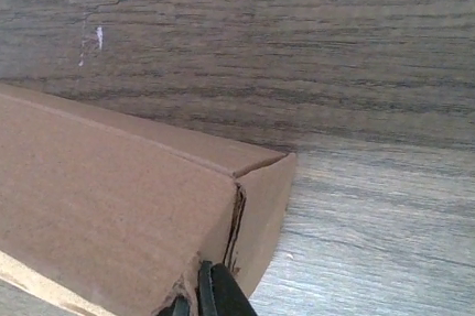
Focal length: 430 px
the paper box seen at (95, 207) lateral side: Left.
